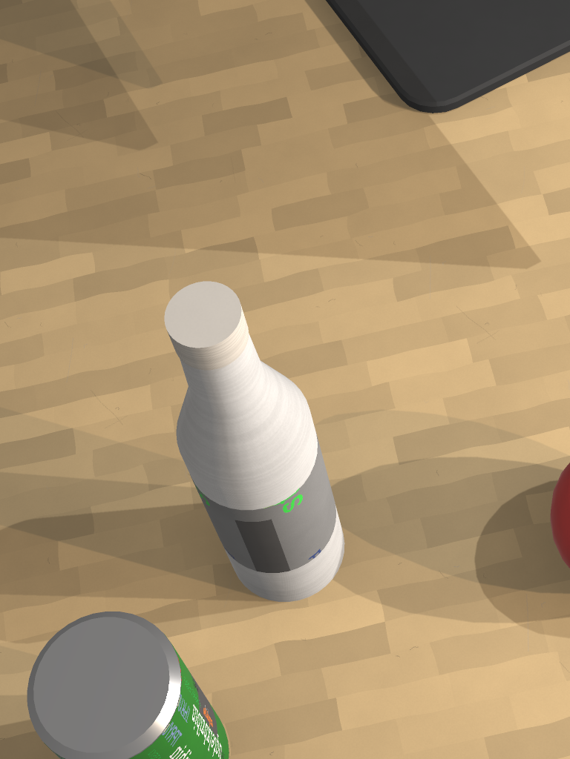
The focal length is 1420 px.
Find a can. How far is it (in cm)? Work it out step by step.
Location: (120, 694)
Edges: (28, 685), (197, 685)
Span in pixels = 197 − 28 = 169 px
Real span ≈ 7.4 cm
Depth = focal length × real span / span in pixels = 1420 × 7.4 / 169 = 62.2 cm
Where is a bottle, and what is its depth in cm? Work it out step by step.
Location: (252, 451)
Edges: (183, 459), (312, 422)
Span in pixels = √((312 − 183)² + (459 − 422)²) = 134 px
Real span ≈ 5.8 cm
Depth = focal length × real span / span in pixels = 1420 × 5.8 / 134 = 61.5 cm
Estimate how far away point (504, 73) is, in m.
0.864
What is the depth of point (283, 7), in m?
0.930
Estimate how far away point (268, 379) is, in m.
0.590
